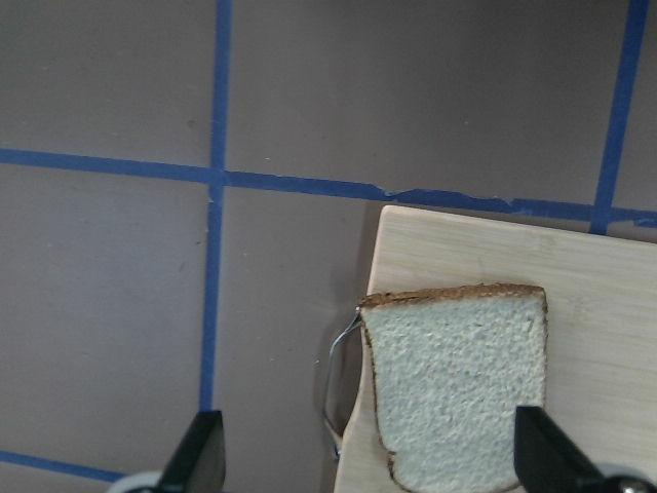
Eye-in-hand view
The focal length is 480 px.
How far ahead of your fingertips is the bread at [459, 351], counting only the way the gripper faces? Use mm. roughly 121 mm
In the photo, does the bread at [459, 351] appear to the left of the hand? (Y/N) N
